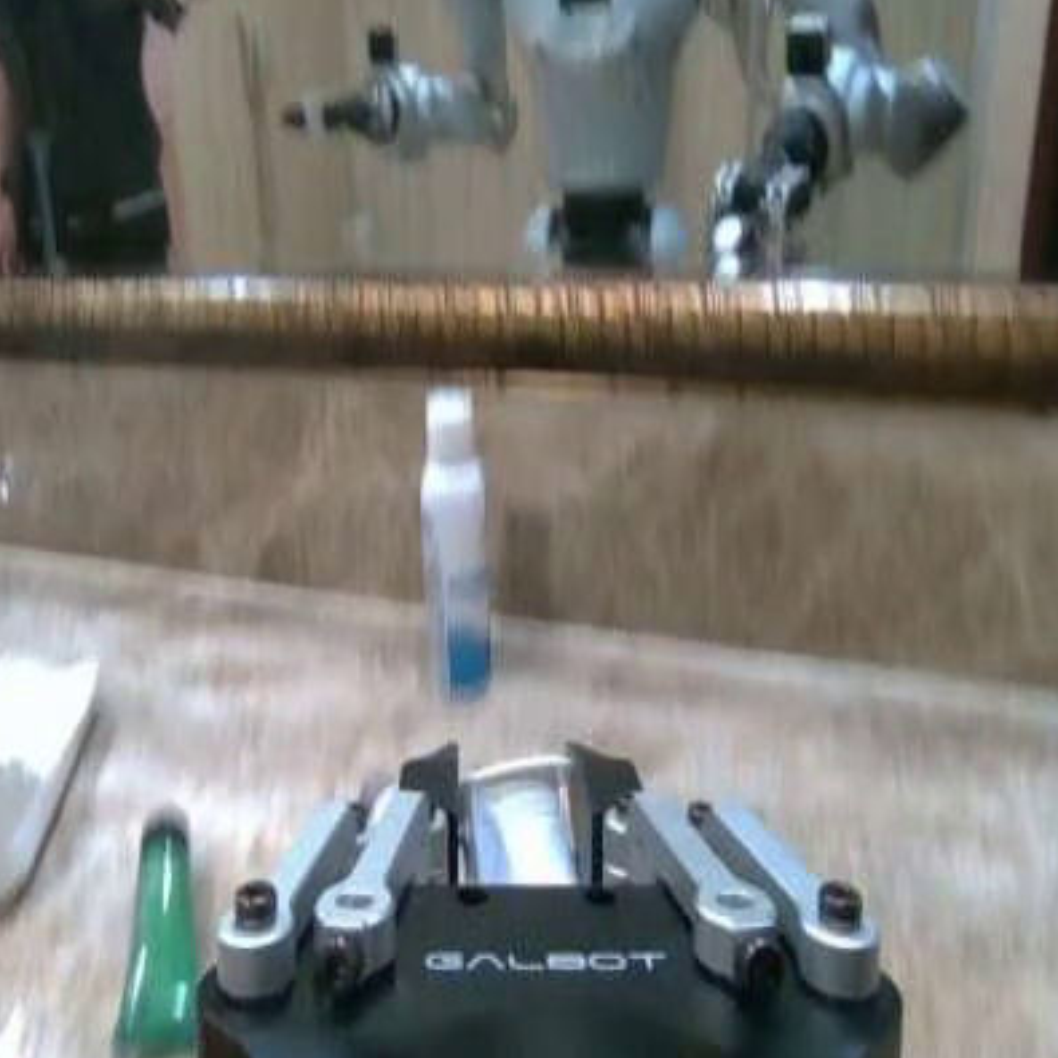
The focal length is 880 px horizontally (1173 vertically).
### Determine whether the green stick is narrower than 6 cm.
Yes

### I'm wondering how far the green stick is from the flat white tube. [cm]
10.7

